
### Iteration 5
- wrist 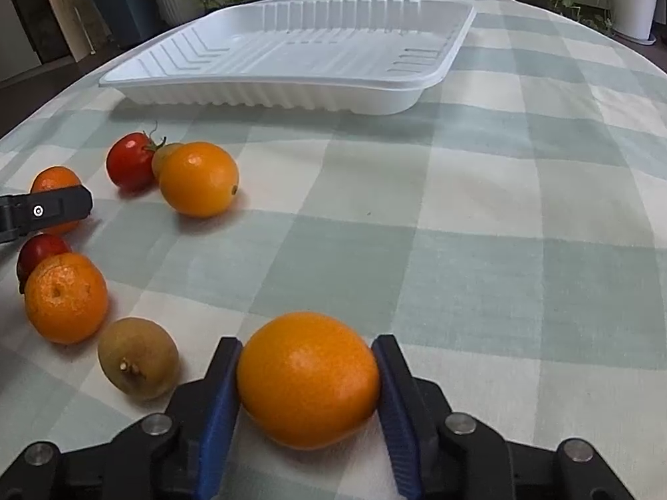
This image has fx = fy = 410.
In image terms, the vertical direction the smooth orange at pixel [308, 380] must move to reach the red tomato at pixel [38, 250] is up.

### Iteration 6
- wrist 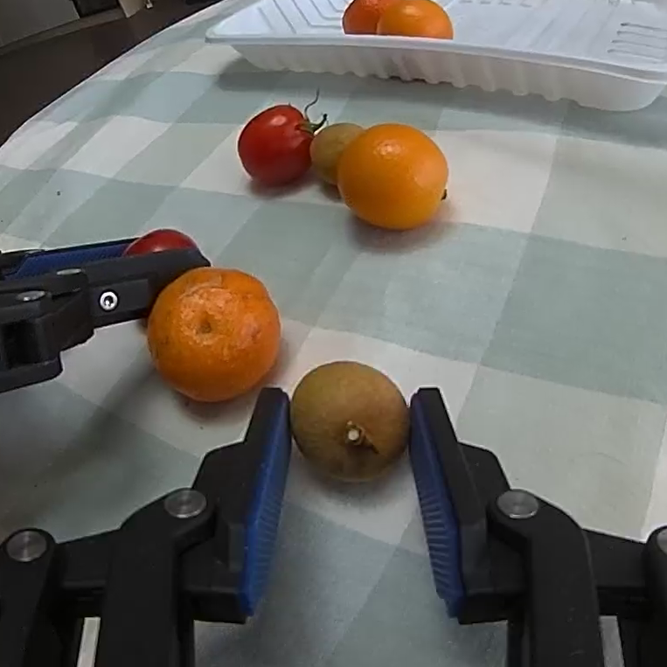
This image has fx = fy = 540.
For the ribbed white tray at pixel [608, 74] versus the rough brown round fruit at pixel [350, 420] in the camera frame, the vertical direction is up.
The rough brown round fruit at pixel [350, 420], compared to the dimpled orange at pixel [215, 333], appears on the right side in the image.
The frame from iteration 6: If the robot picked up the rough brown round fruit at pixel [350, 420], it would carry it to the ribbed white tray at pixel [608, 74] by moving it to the right in the frame.
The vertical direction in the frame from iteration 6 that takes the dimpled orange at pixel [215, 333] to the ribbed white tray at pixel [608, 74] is up.
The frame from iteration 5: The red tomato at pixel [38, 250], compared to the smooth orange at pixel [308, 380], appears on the left side in the image.
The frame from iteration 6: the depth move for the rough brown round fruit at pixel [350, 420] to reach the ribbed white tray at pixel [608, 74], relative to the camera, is farther
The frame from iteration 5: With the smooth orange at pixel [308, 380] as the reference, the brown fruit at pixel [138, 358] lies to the left in the picture.
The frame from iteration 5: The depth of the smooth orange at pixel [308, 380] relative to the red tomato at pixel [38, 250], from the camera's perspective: closer.
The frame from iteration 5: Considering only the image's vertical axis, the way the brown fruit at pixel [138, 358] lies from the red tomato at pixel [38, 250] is down.
